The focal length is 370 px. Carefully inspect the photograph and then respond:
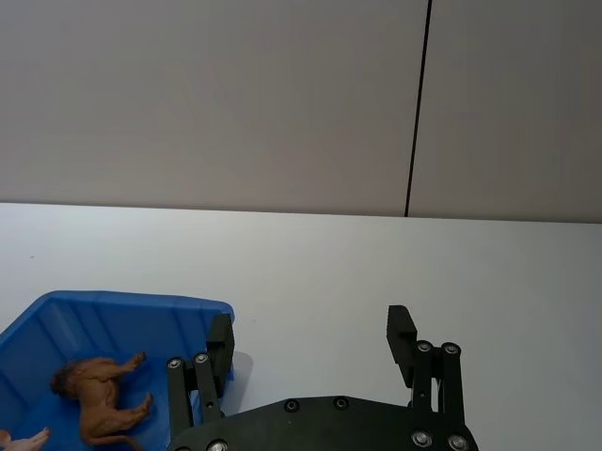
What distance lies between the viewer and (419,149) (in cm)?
48.0

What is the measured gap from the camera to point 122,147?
0.54 meters

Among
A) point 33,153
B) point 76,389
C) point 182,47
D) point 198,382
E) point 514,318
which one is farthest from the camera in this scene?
point 33,153

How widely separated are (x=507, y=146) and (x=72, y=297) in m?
0.50

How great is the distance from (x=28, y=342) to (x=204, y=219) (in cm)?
28.3

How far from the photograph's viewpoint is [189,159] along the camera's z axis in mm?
539

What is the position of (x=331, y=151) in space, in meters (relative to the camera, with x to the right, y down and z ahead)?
(0.044, -0.101, 0.502)

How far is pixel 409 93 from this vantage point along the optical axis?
0.45 meters

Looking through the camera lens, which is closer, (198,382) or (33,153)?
(198,382)

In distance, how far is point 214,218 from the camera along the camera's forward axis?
1.810 ft

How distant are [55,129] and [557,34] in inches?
25.73

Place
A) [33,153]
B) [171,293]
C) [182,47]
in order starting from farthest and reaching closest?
[33,153]
[182,47]
[171,293]

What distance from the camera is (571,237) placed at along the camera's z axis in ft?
1.54

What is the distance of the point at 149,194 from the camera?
1.916 feet

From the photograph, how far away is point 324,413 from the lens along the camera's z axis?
0.11 m

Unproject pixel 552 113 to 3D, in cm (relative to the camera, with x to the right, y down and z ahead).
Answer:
(29.5, -13.1, 42.7)

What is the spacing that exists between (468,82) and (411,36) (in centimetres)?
8.6

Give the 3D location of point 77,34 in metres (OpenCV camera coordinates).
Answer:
(-0.281, -0.244, 0.465)

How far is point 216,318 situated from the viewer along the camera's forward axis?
0.17 meters

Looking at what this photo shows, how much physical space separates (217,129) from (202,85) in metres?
0.06

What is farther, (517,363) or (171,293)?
(171,293)

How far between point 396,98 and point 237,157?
0.23 meters

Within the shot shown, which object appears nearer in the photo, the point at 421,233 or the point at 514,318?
the point at 514,318
